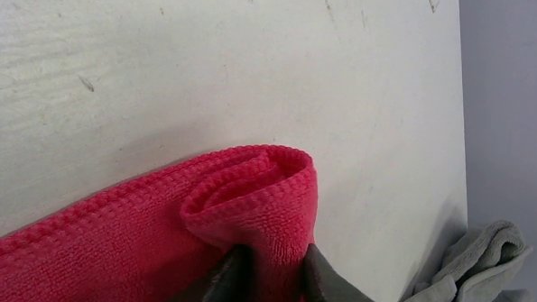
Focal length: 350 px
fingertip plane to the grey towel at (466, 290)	80 mm
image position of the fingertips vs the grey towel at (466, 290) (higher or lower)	Higher
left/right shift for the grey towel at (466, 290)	Right 185 mm
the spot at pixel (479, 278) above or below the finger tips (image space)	Below
